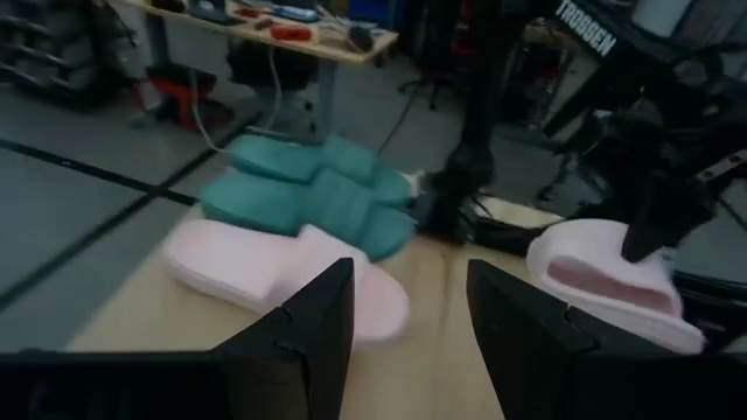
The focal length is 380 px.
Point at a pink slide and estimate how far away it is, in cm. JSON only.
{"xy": [245, 266], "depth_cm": 36.3}
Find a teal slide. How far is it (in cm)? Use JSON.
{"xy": [265, 156], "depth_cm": 52.6}
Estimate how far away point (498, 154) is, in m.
2.83
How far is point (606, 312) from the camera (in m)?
0.26
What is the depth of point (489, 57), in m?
0.56
